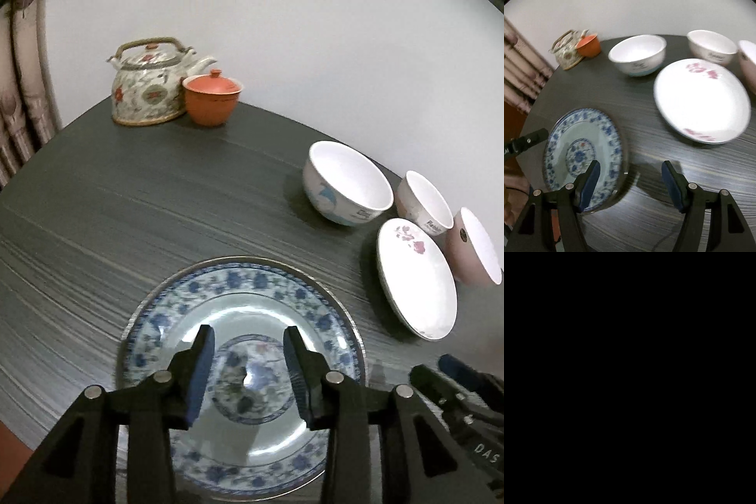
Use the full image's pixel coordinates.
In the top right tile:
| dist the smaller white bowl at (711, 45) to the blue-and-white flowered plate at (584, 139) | 353 mm |
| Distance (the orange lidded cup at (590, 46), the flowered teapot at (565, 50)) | 104 mm |
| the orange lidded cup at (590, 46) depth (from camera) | 299 mm |
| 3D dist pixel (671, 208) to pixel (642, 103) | 175 mm |
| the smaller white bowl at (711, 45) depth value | 186 mm |
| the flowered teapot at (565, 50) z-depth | 311 mm |
